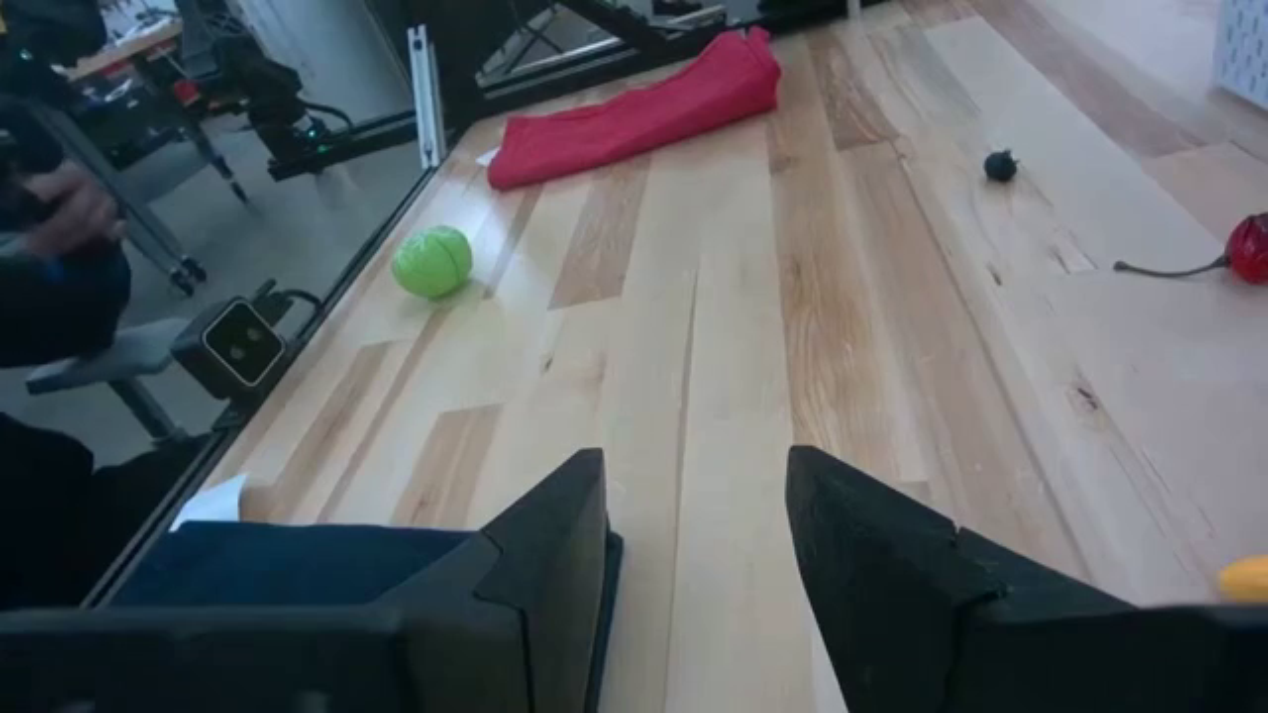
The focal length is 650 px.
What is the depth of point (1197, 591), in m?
0.168
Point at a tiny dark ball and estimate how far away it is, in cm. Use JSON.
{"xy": [1001, 165], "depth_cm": 32.8}
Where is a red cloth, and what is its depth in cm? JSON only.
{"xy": [557, 145], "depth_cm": 53.8}
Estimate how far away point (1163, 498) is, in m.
0.189
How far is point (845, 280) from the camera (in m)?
0.311
